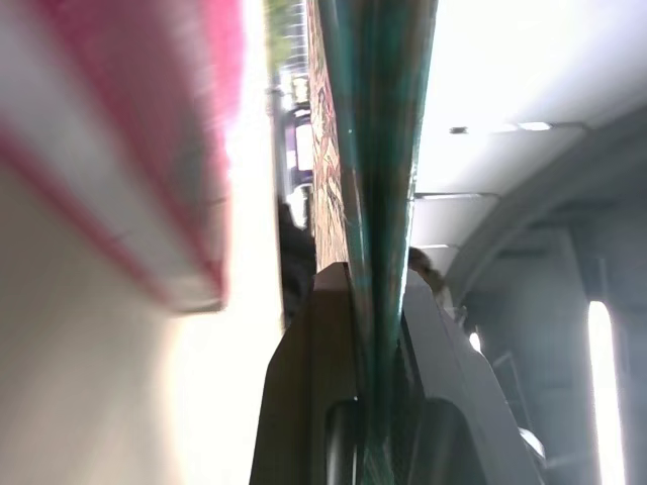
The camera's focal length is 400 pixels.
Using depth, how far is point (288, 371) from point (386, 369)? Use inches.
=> 0.7 inches
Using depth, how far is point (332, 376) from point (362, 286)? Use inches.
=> 0.6 inches
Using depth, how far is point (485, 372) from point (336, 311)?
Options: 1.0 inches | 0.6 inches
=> 1.0 inches
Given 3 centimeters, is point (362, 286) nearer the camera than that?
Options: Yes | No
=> No
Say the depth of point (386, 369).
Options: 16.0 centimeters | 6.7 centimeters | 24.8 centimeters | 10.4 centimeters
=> 6.7 centimeters
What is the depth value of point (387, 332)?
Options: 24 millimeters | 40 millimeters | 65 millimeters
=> 65 millimeters
